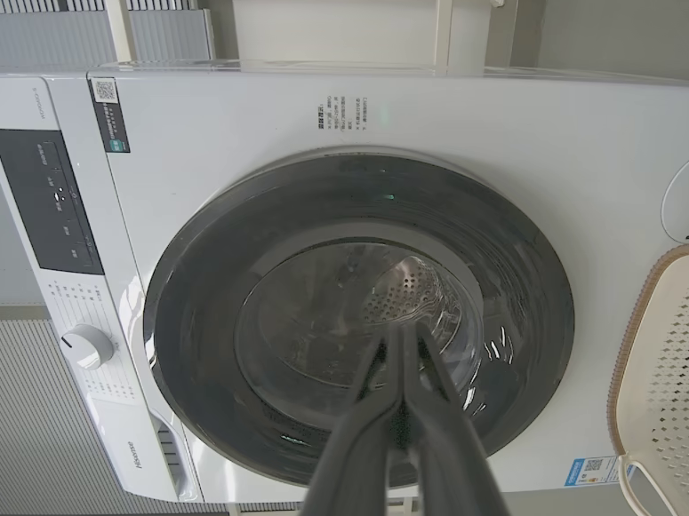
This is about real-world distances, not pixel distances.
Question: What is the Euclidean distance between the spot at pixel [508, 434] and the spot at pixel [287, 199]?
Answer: about 39.4 centimeters

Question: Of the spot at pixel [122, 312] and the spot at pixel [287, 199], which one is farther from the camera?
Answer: the spot at pixel [122, 312]

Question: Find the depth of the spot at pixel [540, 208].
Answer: about 42.6 centimeters

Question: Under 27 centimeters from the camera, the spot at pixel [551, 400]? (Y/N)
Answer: N

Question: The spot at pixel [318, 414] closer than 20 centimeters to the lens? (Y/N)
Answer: N

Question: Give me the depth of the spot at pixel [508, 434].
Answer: about 52.4 centimeters

